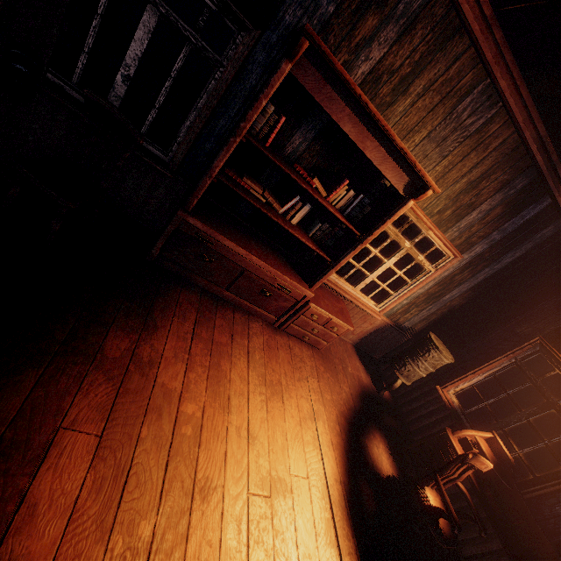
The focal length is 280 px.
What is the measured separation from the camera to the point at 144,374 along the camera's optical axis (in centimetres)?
236

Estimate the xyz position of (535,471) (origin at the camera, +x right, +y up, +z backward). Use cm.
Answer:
(678, -508, -747)

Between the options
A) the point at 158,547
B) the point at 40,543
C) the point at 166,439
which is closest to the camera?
the point at 40,543

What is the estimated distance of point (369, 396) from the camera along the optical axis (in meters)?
4.68

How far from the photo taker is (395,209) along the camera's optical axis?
3.22 meters

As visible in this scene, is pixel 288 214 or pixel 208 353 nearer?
pixel 208 353

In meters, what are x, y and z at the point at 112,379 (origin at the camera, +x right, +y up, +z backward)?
(-1.30, -0.76, -2.17)

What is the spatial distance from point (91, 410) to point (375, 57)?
3917 mm

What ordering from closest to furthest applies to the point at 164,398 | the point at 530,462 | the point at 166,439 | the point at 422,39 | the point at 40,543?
the point at 40,543 → the point at 166,439 → the point at 164,398 → the point at 422,39 → the point at 530,462

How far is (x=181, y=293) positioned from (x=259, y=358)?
48.7 inches

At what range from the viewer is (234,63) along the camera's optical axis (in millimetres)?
2629

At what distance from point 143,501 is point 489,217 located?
5.06 metres

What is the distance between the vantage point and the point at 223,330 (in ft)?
11.0

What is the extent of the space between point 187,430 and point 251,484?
2.35ft

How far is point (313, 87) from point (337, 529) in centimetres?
403

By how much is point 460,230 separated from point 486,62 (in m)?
2.06

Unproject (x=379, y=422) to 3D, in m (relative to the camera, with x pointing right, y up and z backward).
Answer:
(1.53, -2.21, -4.36)

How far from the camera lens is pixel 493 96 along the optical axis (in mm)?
3072

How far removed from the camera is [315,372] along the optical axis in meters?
4.06

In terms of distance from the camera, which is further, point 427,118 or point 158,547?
point 427,118

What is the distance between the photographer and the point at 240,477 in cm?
235

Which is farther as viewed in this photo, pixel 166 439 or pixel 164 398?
pixel 164 398

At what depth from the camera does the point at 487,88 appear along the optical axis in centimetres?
302
